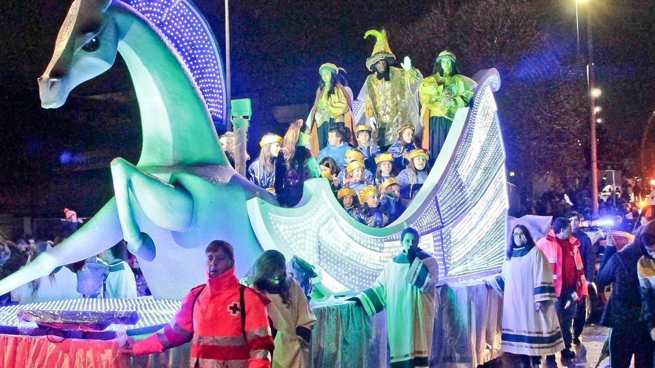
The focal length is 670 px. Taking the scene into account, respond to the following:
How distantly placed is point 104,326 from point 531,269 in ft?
15.5

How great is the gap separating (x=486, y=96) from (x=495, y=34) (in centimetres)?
1457

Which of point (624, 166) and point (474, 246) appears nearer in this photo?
point (474, 246)

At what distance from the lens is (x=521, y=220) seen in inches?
343

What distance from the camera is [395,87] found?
9.81m

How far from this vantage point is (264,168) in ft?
22.1

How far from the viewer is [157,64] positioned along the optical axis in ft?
15.1

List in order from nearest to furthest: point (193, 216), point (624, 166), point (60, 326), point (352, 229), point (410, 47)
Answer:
1. point (60, 326)
2. point (193, 216)
3. point (352, 229)
4. point (410, 47)
5. point (624, 166)

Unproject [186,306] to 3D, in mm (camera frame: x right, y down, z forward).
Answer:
(-761, 665, 3612)

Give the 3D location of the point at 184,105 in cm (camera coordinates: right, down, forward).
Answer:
(-101, -56, 473)

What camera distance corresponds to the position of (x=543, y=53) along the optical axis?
22.3 metres

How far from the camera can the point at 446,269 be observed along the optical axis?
7.28 metres

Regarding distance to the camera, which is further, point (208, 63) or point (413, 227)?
point (413, 227)

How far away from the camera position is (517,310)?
721cm

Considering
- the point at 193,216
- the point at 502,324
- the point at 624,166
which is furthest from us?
the point at 624,166

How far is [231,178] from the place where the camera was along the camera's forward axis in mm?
5055

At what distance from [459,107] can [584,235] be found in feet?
12.9

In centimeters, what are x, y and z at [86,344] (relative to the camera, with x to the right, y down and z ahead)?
(-140, 93, 389)

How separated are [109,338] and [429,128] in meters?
5.92

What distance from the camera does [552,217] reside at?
8883 millimetres

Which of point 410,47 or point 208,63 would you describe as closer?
point 208,63

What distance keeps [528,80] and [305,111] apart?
826 centimetres

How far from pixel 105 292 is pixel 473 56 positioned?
18.0 meters
